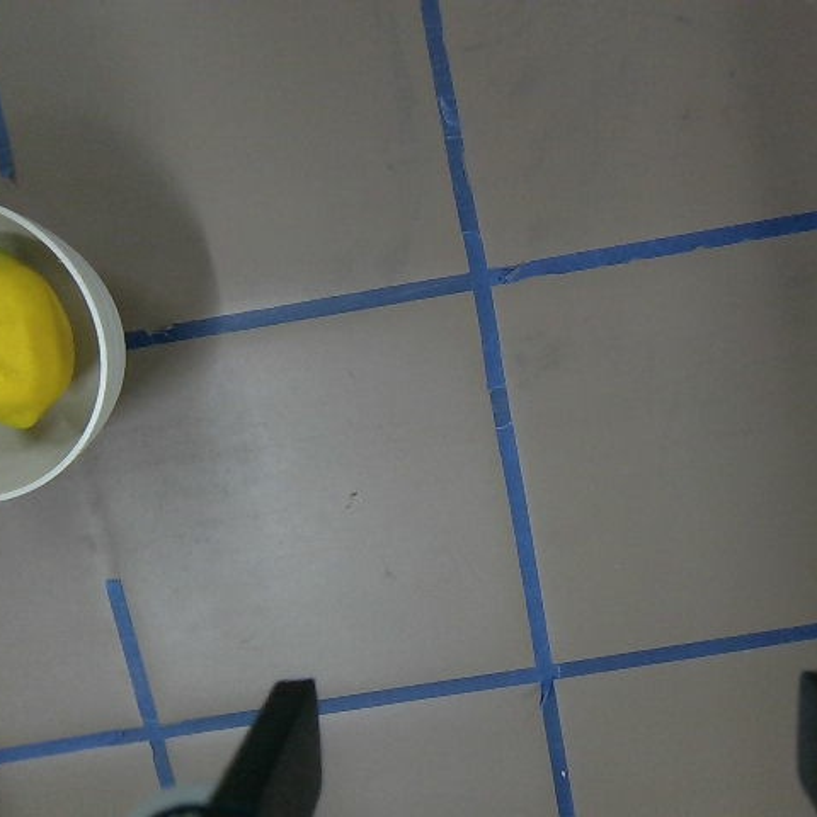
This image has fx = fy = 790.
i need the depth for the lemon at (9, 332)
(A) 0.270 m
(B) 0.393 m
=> (B)
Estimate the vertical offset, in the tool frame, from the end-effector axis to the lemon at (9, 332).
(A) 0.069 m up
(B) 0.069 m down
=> (A)
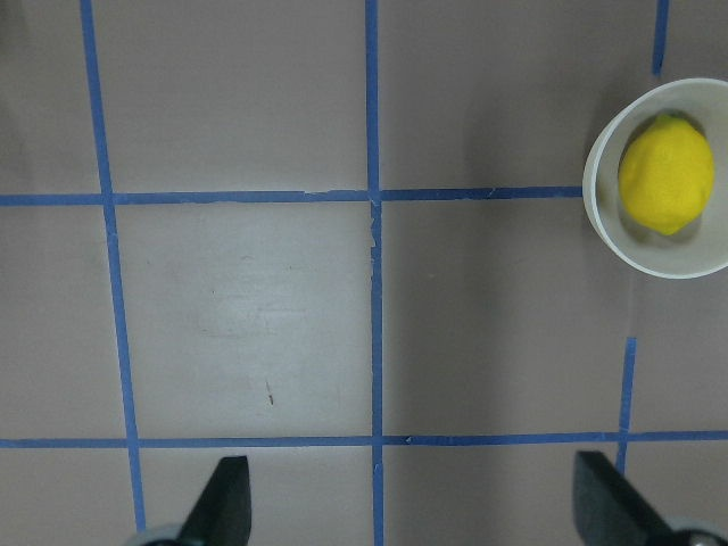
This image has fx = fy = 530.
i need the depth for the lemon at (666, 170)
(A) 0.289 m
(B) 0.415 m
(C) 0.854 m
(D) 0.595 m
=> (B)
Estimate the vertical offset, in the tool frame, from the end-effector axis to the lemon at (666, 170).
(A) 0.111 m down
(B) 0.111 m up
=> (B)
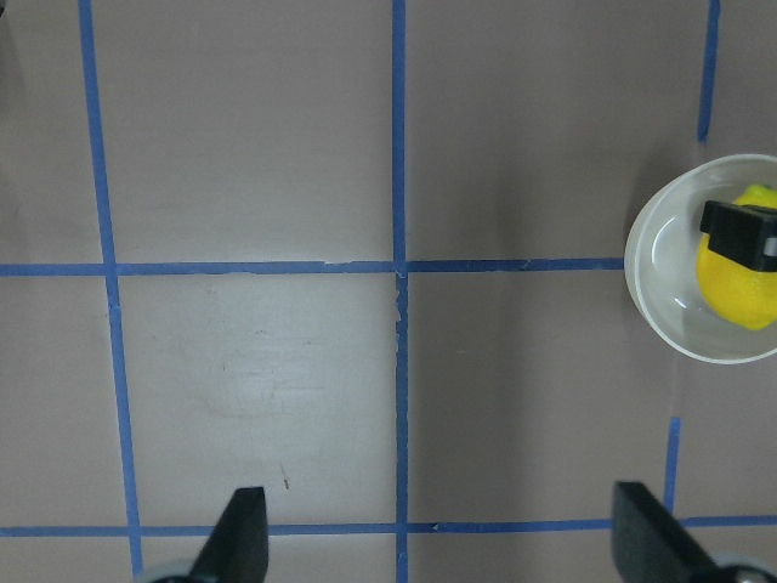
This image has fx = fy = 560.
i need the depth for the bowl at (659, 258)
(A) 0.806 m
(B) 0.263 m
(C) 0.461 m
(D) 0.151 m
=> (C)
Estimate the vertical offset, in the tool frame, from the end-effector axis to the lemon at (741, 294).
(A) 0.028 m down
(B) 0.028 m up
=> (B)
